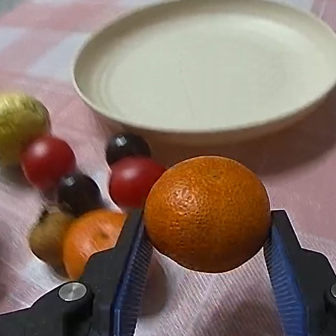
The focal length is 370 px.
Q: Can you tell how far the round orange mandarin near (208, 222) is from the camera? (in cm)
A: 8.9cm
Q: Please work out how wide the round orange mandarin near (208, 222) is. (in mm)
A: 34mm
